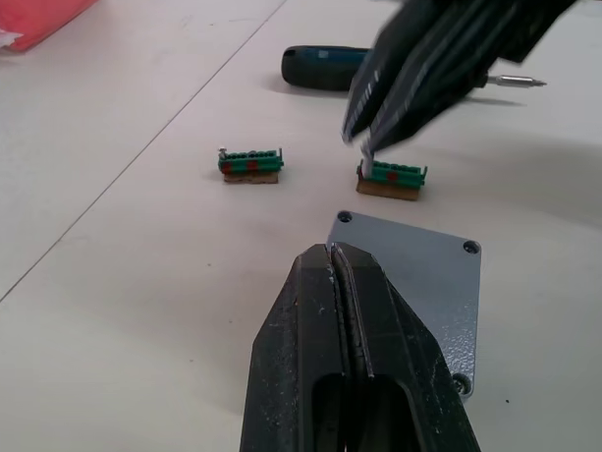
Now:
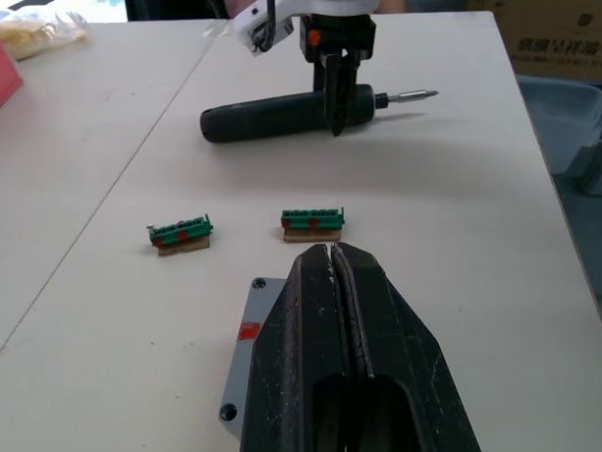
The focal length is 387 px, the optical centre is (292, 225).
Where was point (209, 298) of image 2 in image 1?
[273, 232]
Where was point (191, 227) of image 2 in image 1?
[262, 159]
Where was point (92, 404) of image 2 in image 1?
[142, 311]
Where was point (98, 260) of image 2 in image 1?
[162, 176]
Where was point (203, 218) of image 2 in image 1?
[277, 152]
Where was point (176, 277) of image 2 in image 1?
[240, 206]
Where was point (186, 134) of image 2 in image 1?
[263, 70]
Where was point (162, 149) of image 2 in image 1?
[238, 81]
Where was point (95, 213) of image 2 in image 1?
[163, 130]
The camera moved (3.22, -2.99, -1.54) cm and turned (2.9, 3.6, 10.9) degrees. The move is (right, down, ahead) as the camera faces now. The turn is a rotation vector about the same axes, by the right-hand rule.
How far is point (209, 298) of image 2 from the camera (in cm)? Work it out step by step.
Match in image 1: (273, 232)
Lens distortion: small
With the camera's turn undone = (273, 232) rotated by (-2.9, -3.6, -10.9) degrees = (252, 257)
Shift in x = 252 - 209 = 43 px
Pixels from centre = 252 - 292 = -40 px
Depth = (focal length * move right - pixels from centre * move ahead) / shift = (387 * 3.22 - (-40) * (-1.54)) / 43 = (1246.14 - 61.6) / 43 = 1184.54 / 43 = 27.5 cm
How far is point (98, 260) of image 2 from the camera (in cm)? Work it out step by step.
Match in image 1: (162, 176)
Lens distortion: small
With the camera's turn undone = (162, 176) rotated by (-2.9, -3.6, -10.9) degrees = (130, 223)
Shift in y = 223 - 260 = -37 px
Pixels from centre = 223 - 225 = -2 px
Depth = (focal length * move down - pixels from centre * move ahead) / shift = (387 * (-2.99) - (-2) * (-1.54)) / (-37) = (-1157.13 - 3.08) / (-37) = -1160.21 / (-37) = 31.4 cm
